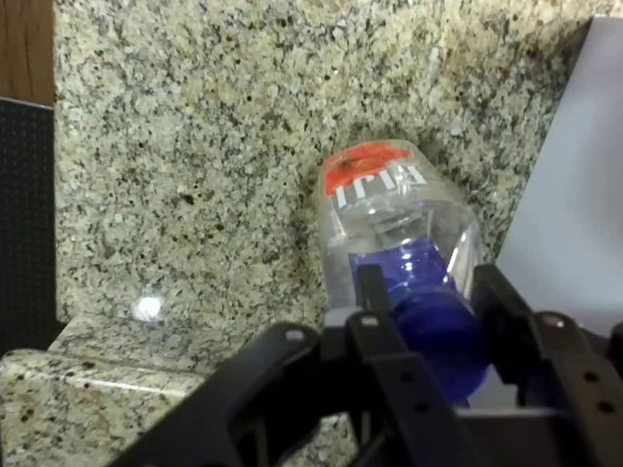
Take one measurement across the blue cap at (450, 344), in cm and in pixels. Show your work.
True size ≈ 3.4 cm
Opposite edges: (415, 290), (477, 387)
Apparent size = √((477 - 415)² + (387 - 290)²) = 115 px
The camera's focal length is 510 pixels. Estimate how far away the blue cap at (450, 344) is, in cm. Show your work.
Depth = focal length × true size / apparent size = 510 × 3.4 / 115 = 15.1 cm
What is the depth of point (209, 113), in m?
0.48
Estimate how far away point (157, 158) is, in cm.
49.6
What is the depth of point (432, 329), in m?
0.15
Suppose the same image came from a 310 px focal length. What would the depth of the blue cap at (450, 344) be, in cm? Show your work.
Depth = focal length × true size / apparent size = 310 × 3.4 / 115 = 9.2 cm
